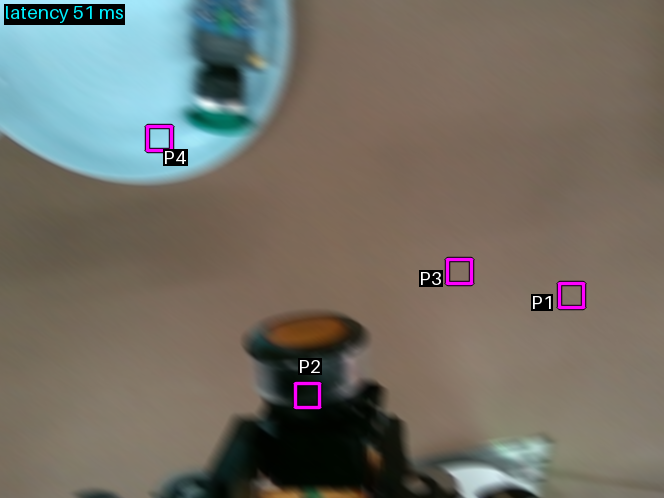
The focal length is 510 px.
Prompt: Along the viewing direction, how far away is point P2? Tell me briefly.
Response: Roughly 13.7 centimeters.

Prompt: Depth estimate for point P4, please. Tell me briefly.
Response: Looks like 32.3 centimeters.

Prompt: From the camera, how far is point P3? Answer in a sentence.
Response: It's roughly 41.2 centimeters from the lens.

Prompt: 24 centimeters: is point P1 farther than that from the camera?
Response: yes

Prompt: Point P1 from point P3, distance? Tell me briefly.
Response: Approximately 11.3 centimeters.

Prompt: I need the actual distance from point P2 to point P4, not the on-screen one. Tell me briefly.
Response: Straight line: 23.9 centimeters.

